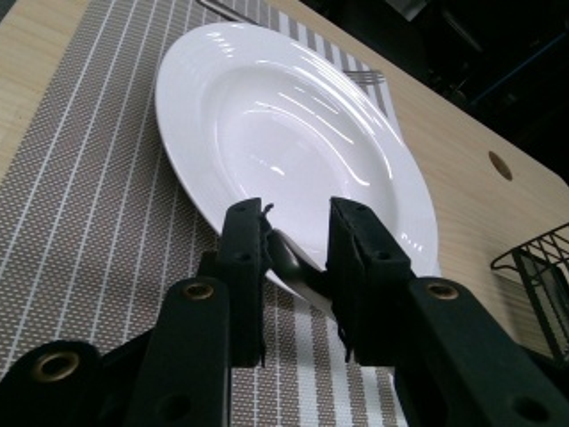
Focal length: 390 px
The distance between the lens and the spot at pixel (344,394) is 20.6 centimeters.
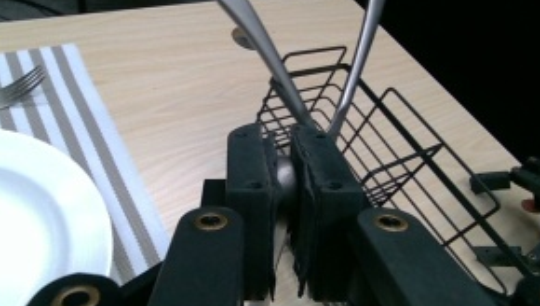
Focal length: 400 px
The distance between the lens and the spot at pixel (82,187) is 30.1 centimeters.
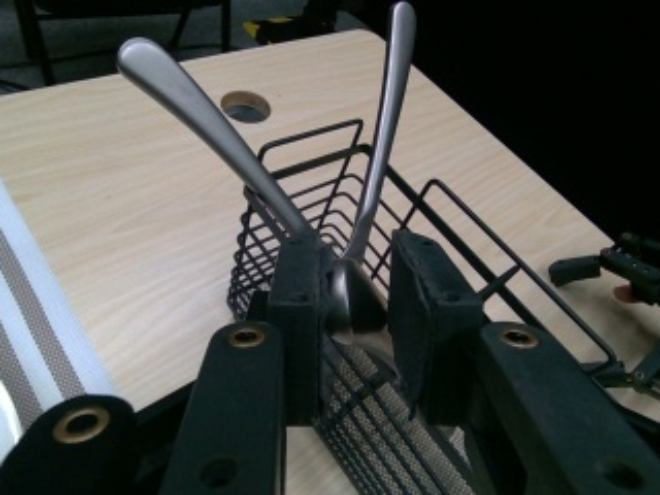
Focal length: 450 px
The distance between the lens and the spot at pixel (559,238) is 44.6 centimeters.
